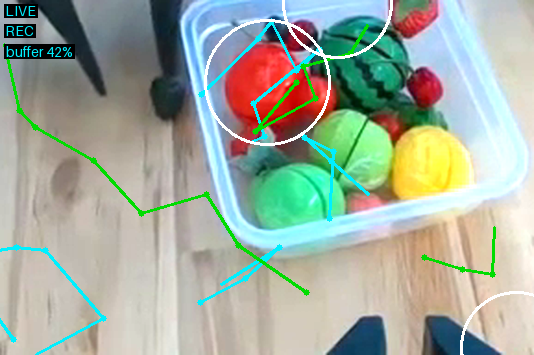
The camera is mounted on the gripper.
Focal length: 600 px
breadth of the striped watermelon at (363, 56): 0.064 meters
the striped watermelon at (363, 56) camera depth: 0.377 meters
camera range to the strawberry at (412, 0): 0.387 meters
